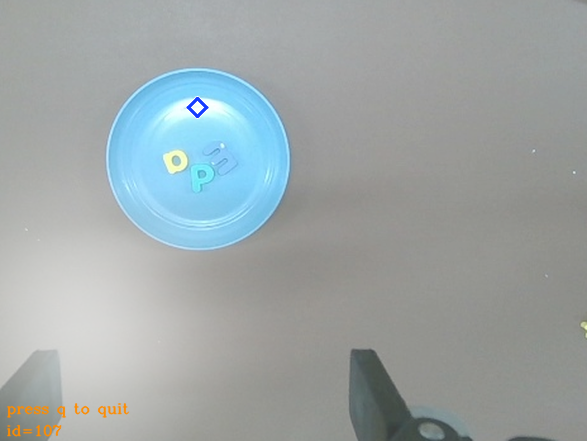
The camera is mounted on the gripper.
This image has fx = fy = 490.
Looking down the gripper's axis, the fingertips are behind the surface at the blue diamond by 38.6 cm.
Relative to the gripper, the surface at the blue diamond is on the left.
